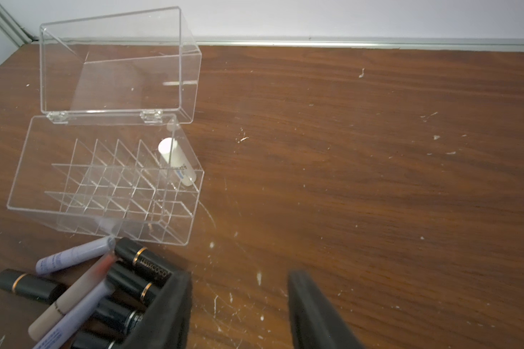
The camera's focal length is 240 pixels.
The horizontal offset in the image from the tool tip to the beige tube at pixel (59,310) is 16.9 cm left.
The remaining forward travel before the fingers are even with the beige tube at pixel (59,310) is 8.1 cm.
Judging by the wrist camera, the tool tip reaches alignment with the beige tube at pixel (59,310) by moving down.
